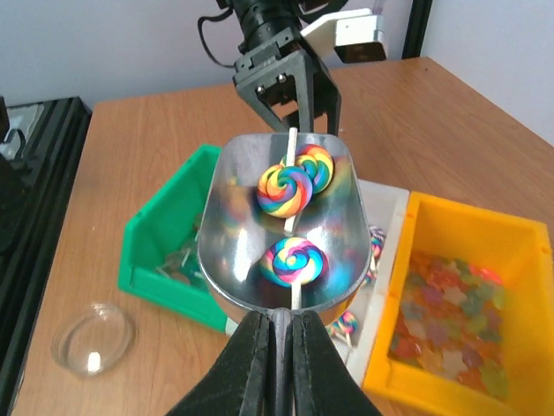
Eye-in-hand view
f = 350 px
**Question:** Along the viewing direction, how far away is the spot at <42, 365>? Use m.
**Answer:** 0.317 m

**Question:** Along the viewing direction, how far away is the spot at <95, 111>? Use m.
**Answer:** 0.640 m

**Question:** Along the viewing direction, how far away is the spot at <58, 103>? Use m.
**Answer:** 0.676 m

